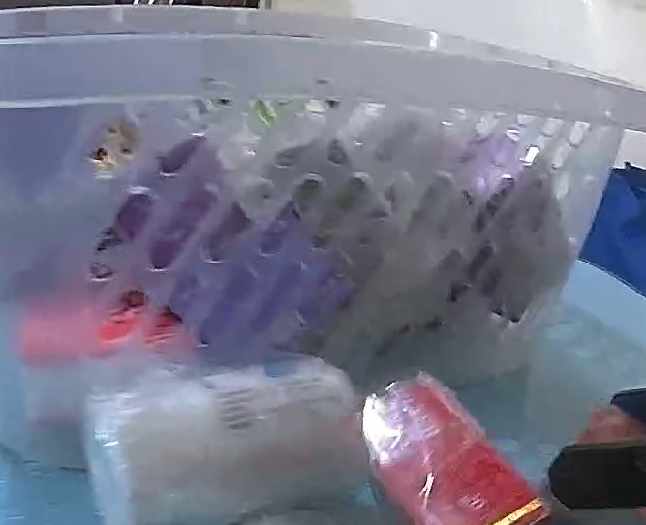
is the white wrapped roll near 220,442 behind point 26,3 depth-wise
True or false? false
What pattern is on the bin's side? Rows of slanted oval holes
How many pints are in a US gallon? There are 8 US pints in a US gallon.
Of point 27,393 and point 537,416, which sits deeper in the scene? point 537,416
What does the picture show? A translucent plastic bin with slanted holes stands on a light blue surface, with a white wrapped item and a shiny red package in front of it and part of a dark gripper at the right edge.
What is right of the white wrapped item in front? A shiny red package is to the right of the white wrapped item.
